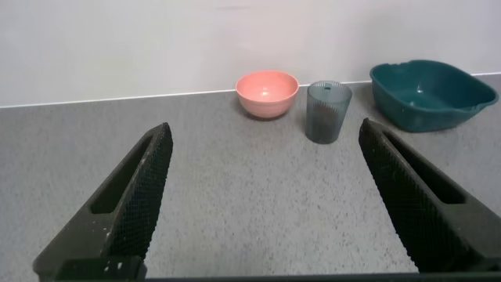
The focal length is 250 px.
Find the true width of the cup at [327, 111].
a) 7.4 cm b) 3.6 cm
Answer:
a) 7.4 cm
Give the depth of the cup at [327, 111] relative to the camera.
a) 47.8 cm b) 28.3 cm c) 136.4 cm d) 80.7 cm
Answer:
a) 47.8 cm
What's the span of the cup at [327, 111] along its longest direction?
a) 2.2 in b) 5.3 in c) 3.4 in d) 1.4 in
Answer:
b) 5.3 in
